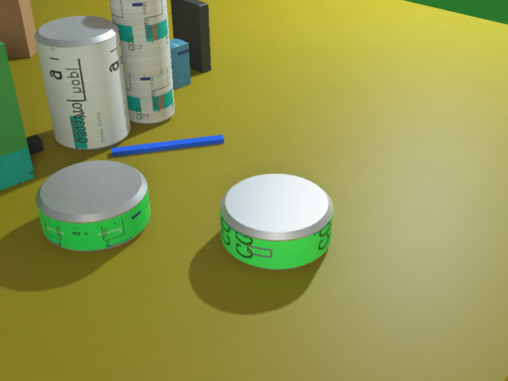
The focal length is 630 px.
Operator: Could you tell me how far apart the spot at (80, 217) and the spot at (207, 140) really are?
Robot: About 18.8 cm.
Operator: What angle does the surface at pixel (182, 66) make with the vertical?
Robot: About 0 degrees.
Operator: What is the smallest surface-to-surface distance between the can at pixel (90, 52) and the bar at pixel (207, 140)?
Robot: About 0.5 cm.
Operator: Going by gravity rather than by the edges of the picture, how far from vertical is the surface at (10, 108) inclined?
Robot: About 0 degrees.
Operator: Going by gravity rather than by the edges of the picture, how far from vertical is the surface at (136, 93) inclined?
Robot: About 0 degrees.
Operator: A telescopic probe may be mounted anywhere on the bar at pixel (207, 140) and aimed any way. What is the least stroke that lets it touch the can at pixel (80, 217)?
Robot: About 6.1 cm.
